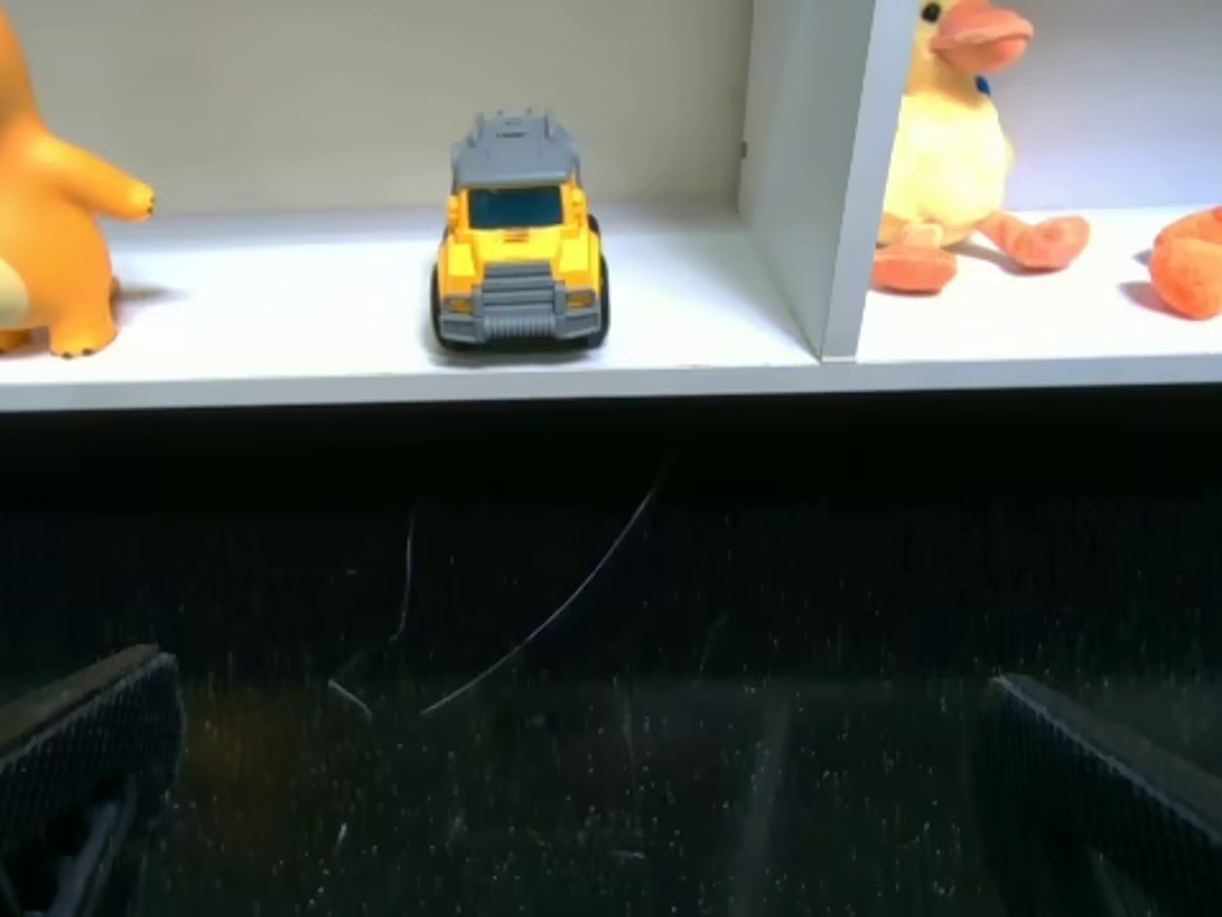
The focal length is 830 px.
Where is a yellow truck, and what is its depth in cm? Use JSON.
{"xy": [518, 278], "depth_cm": 27.5}
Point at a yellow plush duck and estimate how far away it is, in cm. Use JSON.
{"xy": [953, 151], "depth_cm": 32.9}
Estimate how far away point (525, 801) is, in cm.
25.5
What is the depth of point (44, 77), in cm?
42.3
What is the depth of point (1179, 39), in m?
0.363
